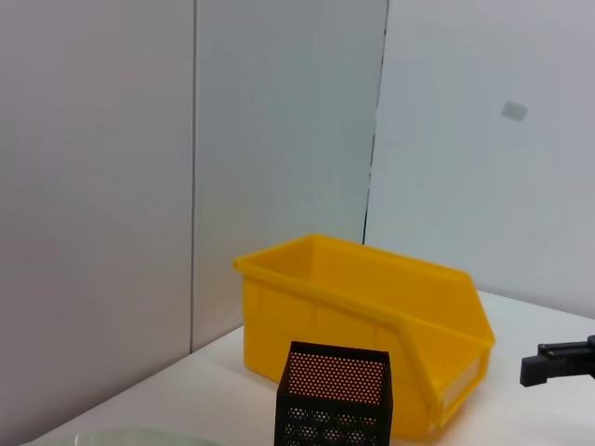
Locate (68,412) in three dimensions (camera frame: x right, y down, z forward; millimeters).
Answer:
(-193, 162, 495)

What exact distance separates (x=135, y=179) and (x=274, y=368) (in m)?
0.23

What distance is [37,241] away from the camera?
43.6 centimetres

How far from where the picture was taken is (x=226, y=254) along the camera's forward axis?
0.63m

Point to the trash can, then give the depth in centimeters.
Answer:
(372, 311), 46.2 centimeters

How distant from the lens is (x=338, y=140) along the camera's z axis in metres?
0.79

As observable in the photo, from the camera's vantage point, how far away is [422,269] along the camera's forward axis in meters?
0.57

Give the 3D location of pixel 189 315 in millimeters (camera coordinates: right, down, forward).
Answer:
(-108, 95, 598)

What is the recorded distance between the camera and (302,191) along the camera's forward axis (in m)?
0.74

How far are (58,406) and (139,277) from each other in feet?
0.42

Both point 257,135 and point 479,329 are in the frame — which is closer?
point 479,329

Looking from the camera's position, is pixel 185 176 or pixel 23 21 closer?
pixel 23 21

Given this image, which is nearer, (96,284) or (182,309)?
(96,284)

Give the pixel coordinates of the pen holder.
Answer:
[334, 394]

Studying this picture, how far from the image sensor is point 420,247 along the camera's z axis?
35.18 inches

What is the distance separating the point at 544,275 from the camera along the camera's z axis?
808 millimetres

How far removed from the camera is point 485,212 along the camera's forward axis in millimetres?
830

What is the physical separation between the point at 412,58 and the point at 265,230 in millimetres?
360

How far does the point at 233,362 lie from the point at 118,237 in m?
0.19
